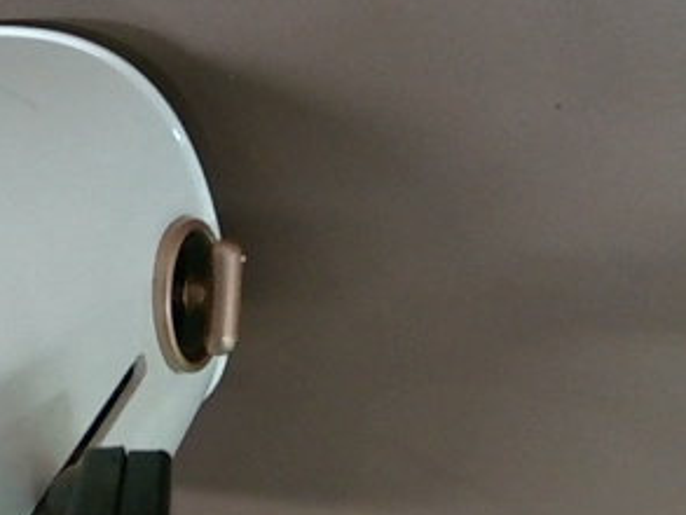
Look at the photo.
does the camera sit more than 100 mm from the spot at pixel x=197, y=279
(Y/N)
Y.
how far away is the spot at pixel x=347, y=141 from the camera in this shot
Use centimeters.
24.5 cm.
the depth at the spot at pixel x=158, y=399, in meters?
0.213 m.
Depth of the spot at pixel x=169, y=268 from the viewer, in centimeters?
21.3 cm.
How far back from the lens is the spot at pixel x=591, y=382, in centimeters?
27.0 cm.
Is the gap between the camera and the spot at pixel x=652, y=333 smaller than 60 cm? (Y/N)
Y.
